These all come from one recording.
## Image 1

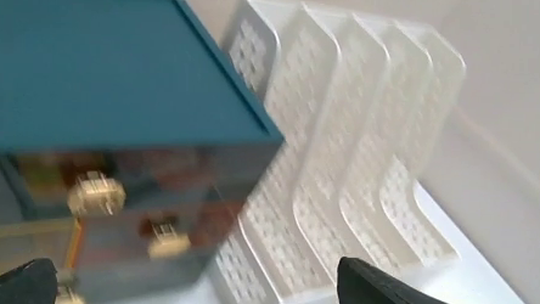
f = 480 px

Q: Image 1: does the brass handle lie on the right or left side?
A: Left.
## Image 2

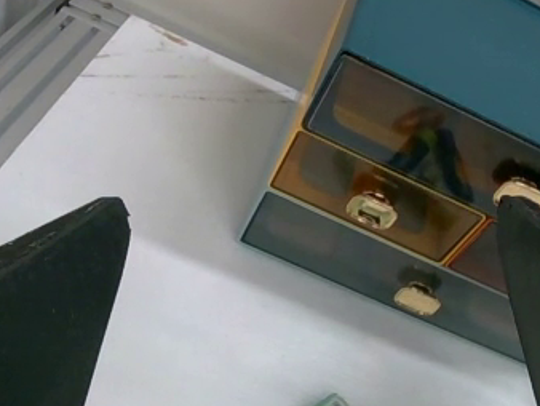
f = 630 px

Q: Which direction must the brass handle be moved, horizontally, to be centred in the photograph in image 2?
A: Left.
